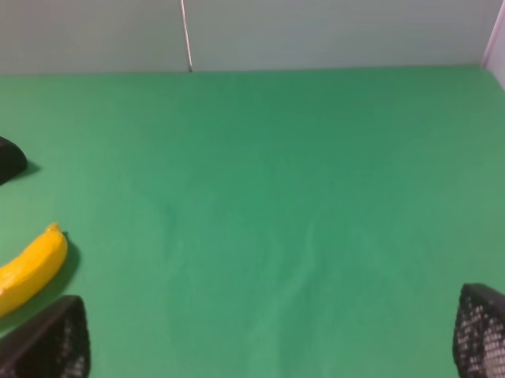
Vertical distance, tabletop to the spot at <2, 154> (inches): 1
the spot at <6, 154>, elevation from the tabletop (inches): 1
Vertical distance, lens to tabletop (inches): 14
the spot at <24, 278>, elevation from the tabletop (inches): 1
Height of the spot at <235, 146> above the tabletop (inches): 0
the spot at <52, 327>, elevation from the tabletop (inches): 11
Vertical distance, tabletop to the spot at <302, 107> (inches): 0
